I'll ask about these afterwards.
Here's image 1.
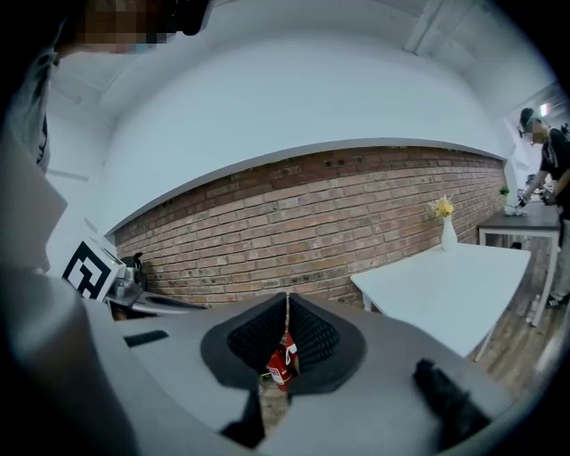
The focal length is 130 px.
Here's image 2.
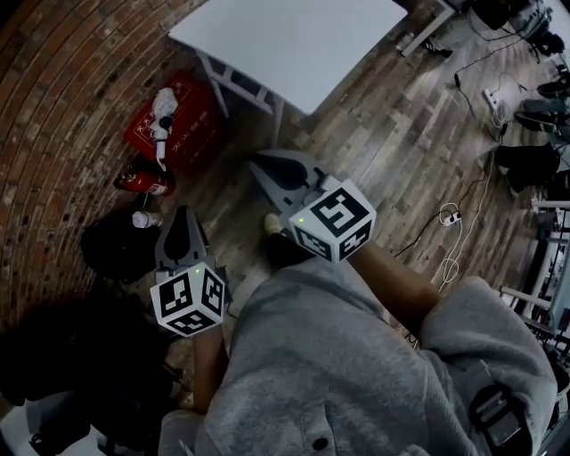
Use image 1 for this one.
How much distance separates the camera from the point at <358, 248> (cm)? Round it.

69

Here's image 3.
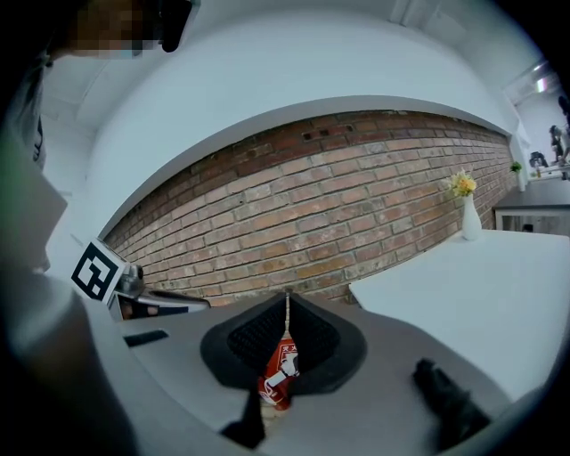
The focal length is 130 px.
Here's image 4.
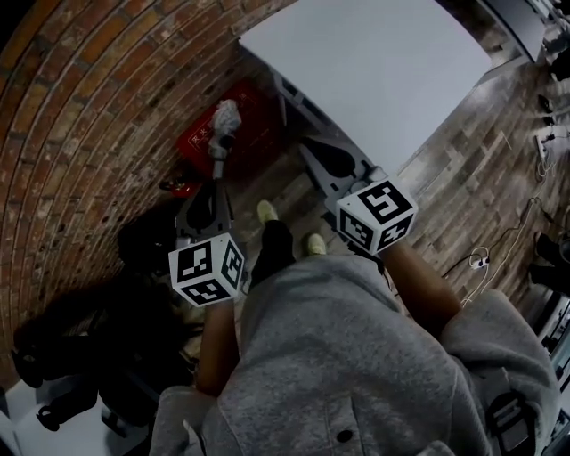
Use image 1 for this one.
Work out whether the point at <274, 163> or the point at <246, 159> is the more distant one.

point at <274, 163>

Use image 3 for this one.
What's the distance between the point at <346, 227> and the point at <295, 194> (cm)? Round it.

24

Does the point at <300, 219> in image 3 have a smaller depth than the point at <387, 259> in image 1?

Yep.

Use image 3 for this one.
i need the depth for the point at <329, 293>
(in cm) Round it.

52

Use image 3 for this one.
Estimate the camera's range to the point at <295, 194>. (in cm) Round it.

52

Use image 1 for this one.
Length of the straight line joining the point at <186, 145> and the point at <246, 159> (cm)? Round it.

42

